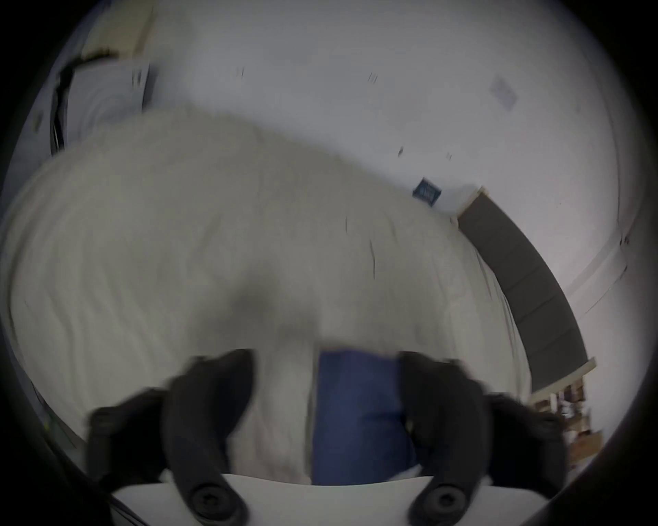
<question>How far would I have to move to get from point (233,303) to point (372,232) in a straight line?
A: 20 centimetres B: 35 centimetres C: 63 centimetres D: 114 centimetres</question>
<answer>B</answer>
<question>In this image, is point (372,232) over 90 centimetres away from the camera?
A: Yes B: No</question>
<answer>B</answer>
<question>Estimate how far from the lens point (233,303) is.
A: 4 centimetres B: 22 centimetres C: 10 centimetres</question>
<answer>B</answer>
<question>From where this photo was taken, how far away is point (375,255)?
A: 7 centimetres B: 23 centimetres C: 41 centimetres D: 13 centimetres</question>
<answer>C</answer>
